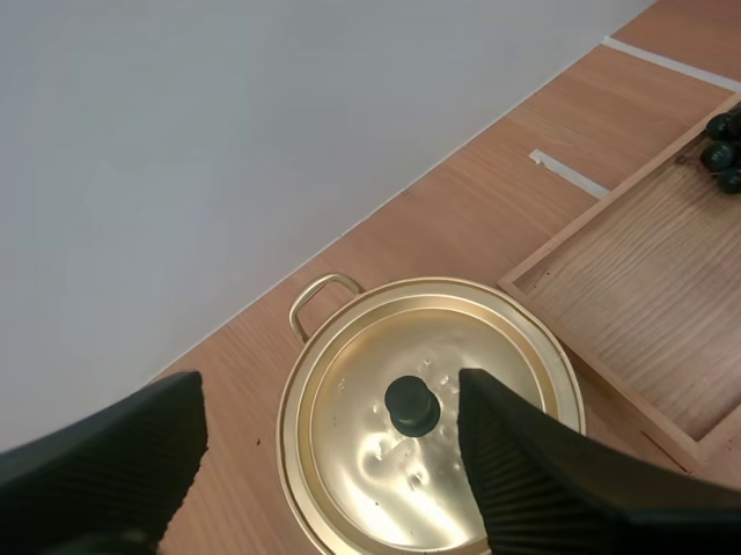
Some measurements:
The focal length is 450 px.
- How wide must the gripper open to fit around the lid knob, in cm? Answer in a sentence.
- Side to side, the width of the lid knob is about 2.5 cm.
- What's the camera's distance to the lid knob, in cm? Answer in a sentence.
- The depth of the lid knob is 22.5 cm.
